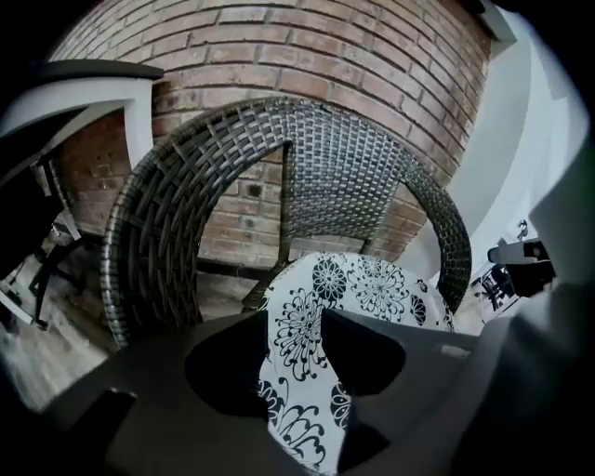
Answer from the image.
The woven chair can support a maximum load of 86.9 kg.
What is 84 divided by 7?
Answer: It's 12.
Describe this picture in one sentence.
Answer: A fisheye view past a dark gripper shows a woven chair with a black-and-white floral cushion in front of a brick wall.
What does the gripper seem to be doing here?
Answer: It seems to be handling or reaching for the patterned cushion on the chair.
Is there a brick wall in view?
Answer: Yes, behind the chair.
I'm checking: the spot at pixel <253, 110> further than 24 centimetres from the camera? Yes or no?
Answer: no
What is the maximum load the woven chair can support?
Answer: The woven chair can support a maximum load of 86.9 kg.
